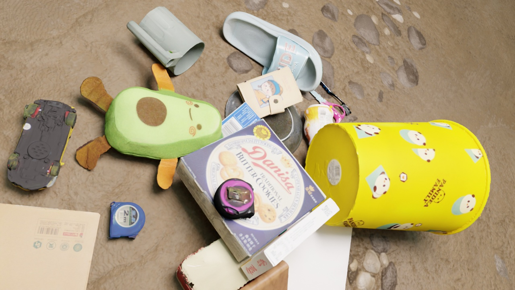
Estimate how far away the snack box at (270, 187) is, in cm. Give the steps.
Edges: (214, 141), (283, 233)
True size ~ 18.6 cm
Size in pixels = sqrt((283 - 214)**2 + (233 - 141)**2) = 115 px
Focal length ~ 370 px
Depth = focal length * true size / size in pixels = 370 * 18.6 / 115 = 59.8 cm
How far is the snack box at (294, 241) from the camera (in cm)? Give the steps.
Edges: (245, 275), (336, 203)
True size ~ 17.5 cm
Size in pixels = sqrt((336 - 245)**2 + (275 - 203)**2) = 116 px
Depth = focal length * true size / size in pixels = 370 * 17.5 / 116 = 55.8 cm
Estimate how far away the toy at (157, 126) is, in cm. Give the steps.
Edges: (91, 140), (217, 140)
True size ~ 21.3 cm
Size in pixels = 217 - 91 = 126 px
Depth = focal length * true size / size in pixels = 370 * 21.3 / 126 = 62.5 cm
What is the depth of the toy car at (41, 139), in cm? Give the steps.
Edges: (55, 100), (26, 190)
True size ~ 14.4 cm
Size in pixels = sqrt((55 - 26)**2 + (190 - 100)**2) = 95 px
Depth = focal length * true size / size in pixels = 370 * 14.4 / 95 = 56.1 cm
